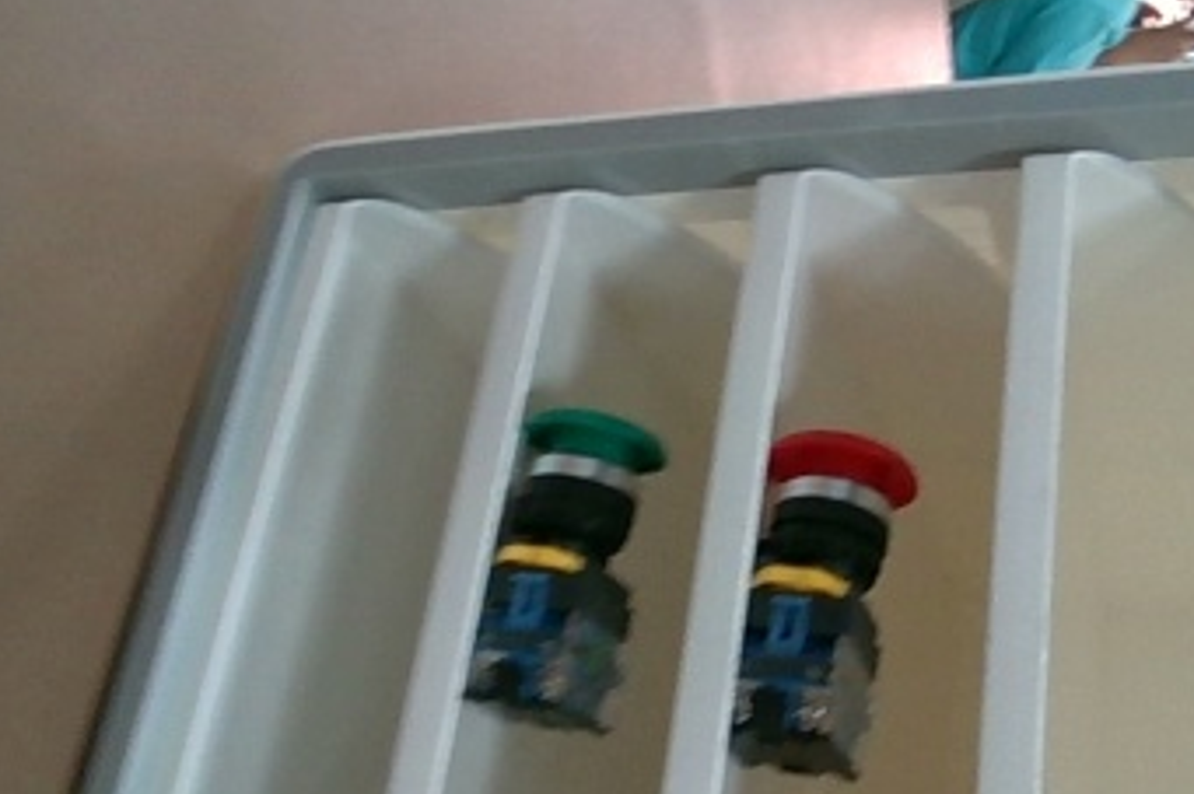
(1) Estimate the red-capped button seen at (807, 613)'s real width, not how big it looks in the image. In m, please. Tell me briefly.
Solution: Around 0.03 m, I'd say.
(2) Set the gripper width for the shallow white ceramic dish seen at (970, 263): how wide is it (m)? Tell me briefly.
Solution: I can't tell, because I don't see any shallow white ceramic dish.
